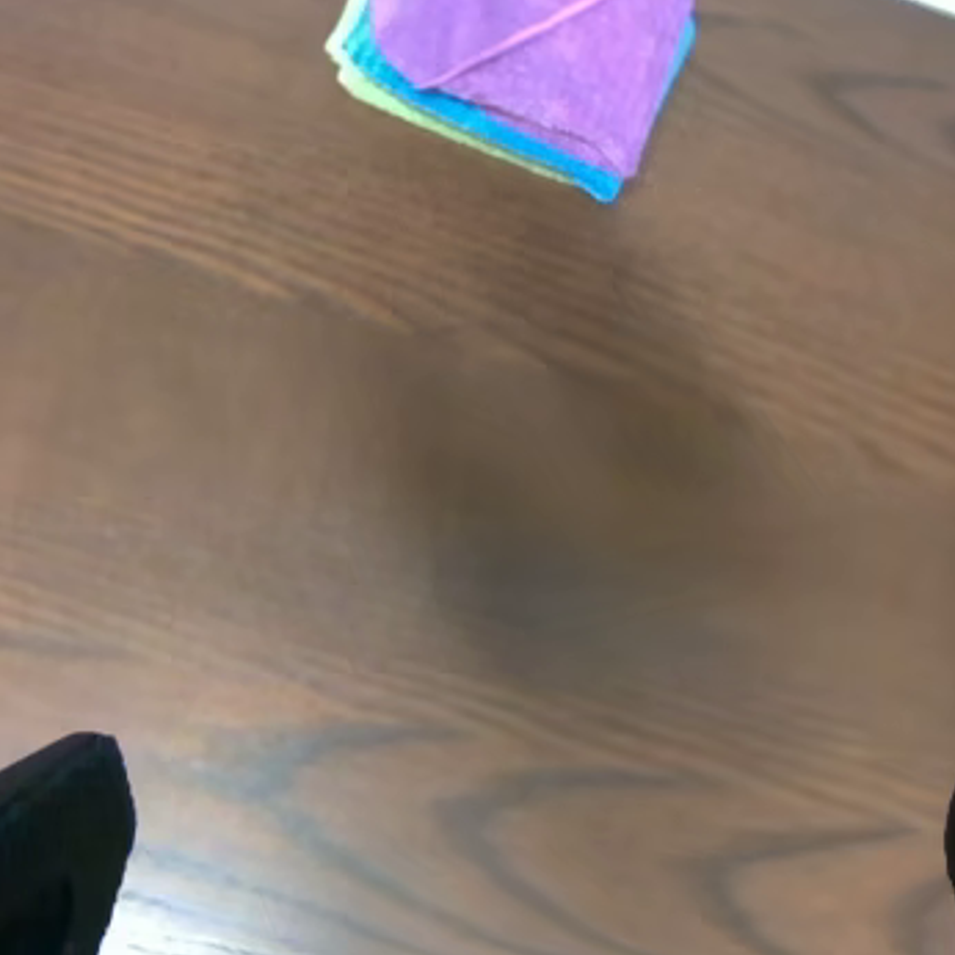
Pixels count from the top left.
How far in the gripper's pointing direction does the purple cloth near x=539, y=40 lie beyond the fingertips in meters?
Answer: 0.409
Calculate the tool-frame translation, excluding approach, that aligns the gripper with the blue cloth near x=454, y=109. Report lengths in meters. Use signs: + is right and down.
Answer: [-0.039, -0.035]
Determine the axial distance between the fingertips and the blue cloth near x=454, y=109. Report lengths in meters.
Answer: 0.412
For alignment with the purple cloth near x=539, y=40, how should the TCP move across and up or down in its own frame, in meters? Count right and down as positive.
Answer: [+0.004, -0.067]
